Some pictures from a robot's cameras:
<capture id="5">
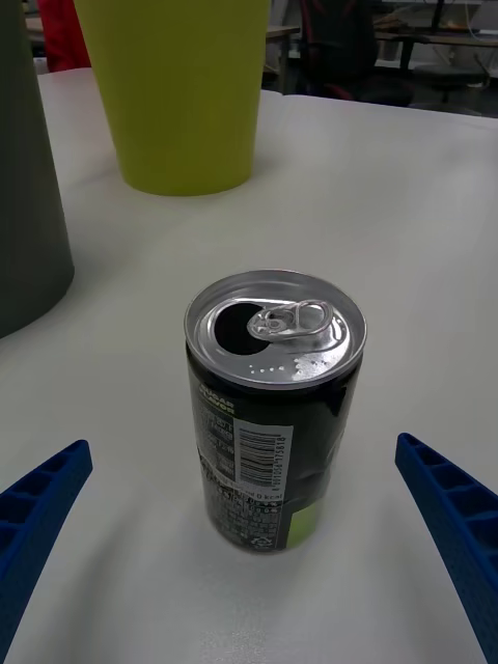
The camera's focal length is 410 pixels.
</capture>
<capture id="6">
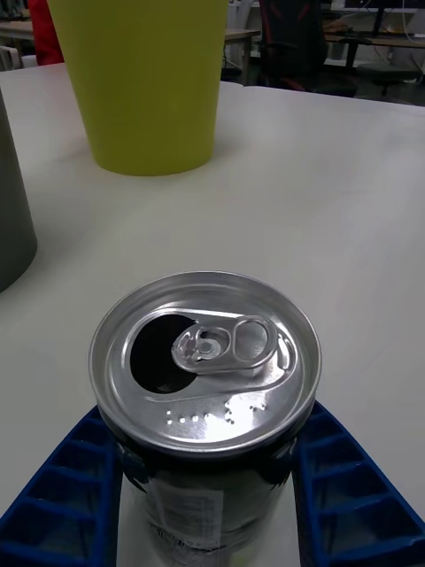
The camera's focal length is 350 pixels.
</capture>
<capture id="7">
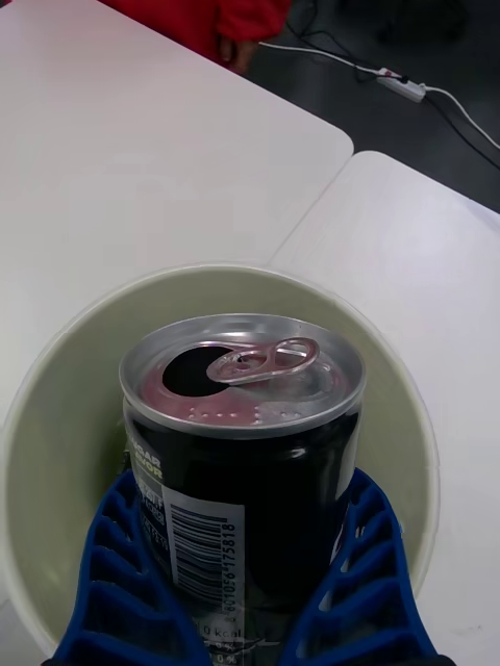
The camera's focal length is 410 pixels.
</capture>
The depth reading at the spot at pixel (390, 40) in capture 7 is 204.0 cm.
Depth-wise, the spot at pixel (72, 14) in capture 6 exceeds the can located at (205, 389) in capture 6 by 23.9 cm.
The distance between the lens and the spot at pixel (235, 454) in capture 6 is 6.7 cm.
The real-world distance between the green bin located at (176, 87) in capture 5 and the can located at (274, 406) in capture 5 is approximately 36.8 cm.
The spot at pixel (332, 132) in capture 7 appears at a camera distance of 60.0 cm.
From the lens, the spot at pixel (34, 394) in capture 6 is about 18.7 cm away.
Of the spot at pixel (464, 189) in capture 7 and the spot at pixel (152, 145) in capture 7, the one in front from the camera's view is the spot at pixel (152, 145) in capture 7.
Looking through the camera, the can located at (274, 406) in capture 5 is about 10.3 cm away.
